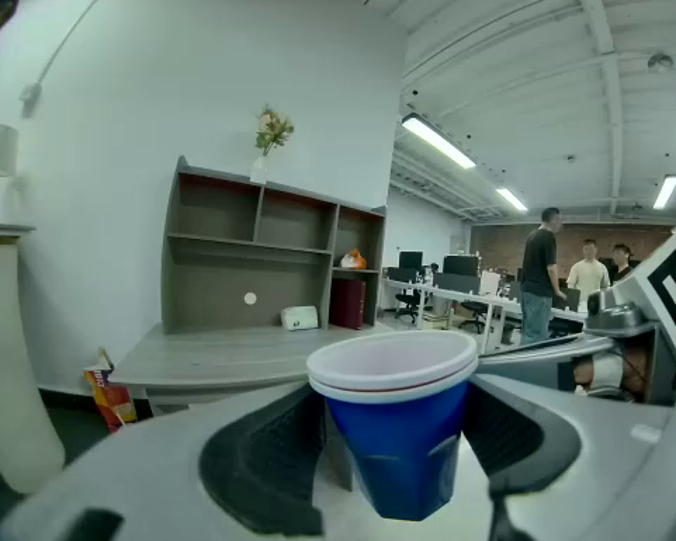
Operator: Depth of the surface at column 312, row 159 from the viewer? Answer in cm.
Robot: 95.0
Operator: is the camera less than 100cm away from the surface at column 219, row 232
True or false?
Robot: True
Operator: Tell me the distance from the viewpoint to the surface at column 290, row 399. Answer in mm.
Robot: 66
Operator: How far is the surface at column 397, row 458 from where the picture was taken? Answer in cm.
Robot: 5.7
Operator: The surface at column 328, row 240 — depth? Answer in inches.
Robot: 37.2
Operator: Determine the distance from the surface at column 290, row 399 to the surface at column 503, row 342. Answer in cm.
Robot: 357.1
